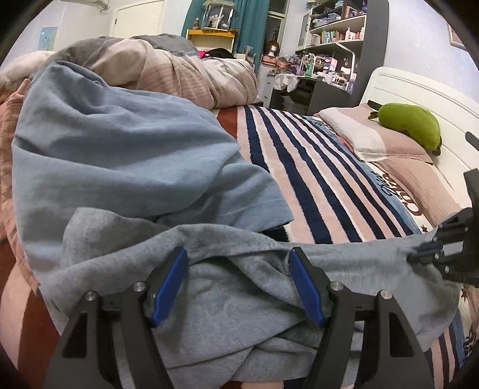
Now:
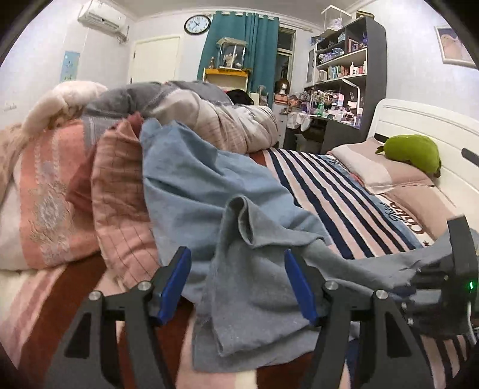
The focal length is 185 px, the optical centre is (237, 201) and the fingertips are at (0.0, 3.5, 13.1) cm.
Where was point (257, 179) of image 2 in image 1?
[168, 119]
